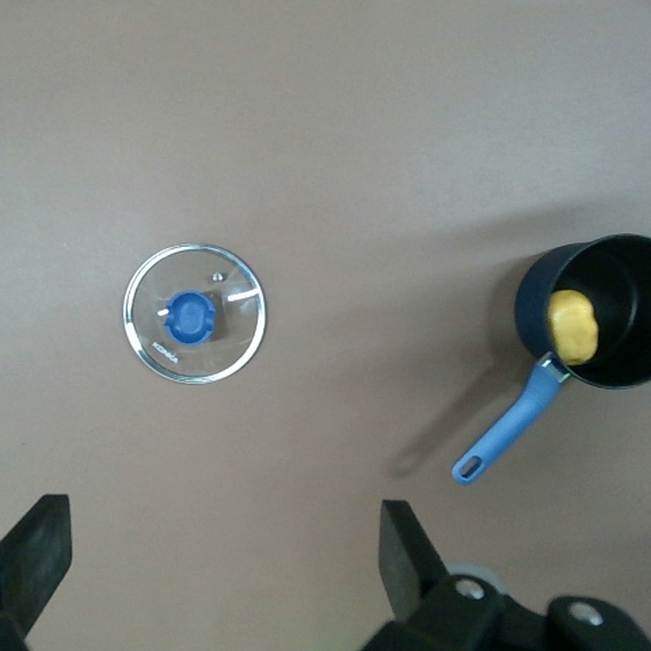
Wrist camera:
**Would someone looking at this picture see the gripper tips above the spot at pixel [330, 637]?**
Yes.

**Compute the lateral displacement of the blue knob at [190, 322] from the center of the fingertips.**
Left: 2.7 inches.

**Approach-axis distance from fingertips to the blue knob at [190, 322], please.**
About 17.2 inches.

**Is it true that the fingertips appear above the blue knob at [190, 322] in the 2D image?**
No.

